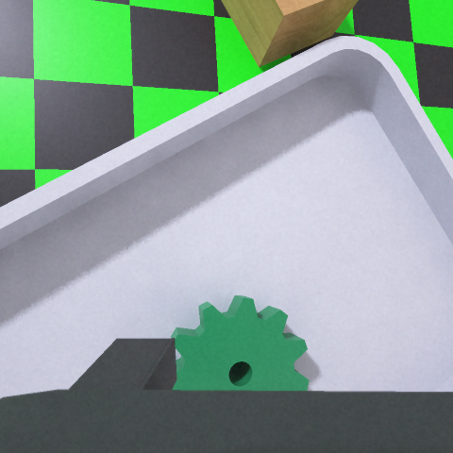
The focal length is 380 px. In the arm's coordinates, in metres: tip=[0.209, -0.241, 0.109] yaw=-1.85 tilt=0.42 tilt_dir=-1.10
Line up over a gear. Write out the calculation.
Gear: pixel (239, 344)
Spot straight below the gripper: (274, 332)
Error right in the picture ≈ -0.013 m
Error up in the picture ≈ -0.004 m
Picture right, in the arm's axes = (cos(yaw), sin(yaw)) = (cos(-1.85), sin(-1.85)) = (-0.276, -0.961)
Picture up, in the arm's axes = (-sin(yaw), cos(yaw)) = (0.961, -0.276)
Move = error right × picture right + error up × picture up = -0.013 × (-0.276, -0.961) + (-0.004) × (0.961, -0.276) = (0.000, 0.014) m
Goal = tip + move = (0.209, -0.241) + (0.000, 0.014) = (0.209, -0.227) m
Length of the move = √(0.000² + 0.014²) = 0.014 m
Lined up before the move (within 0.02 m)? 0.014 < 0.02, so yes
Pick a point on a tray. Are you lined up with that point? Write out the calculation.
Tray: pixel (267, 222)
Spot straight below the gripper: (274, 332)
Error right in the picture ≈ 0.002 m
Error up in the picture ≈ 0.044 m
Picture right, in the arm's axes = (cos(yaw), sin(yaw)) = (cos(-1.85), sin(-1.85)) = (-0.276, -0.961)
Picture up, in the arm's axes = (-sin(yaw), cos(yaw)) = (0.961, -0.276)
Move = error right × picture right + error up × picture up = 0.002 × (-0.276, -0.961) + 0.044 × (0.961, -0.276) = (0.042, -0.014) m
Goal = tip + move = (0.209, -0.241) + (0.042, -0.014) = (0.251, -0.255) m
Length of the move = √(0.042² + (-0.014)²) = 0.044 m
Lined up (within 0.02 m)? 0.044 ≥ 0.02, so no
